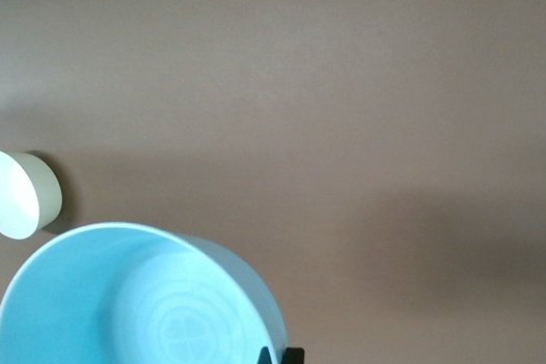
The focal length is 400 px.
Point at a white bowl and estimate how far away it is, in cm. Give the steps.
Location: (12, 193)
Edge pixels: (19, 152), (19, 239)
Span in the image = 239 - 152 = 87 px
Physical span ≈ 11.8 cm
Depth = focal length * physical span / span in the image = 400 * 11.8 / 87 = 54.3 cm
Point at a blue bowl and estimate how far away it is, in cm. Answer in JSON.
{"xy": [121, 339], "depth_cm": 19.9}
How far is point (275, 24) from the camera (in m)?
0.38
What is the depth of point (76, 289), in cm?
18.2
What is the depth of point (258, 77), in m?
0.41
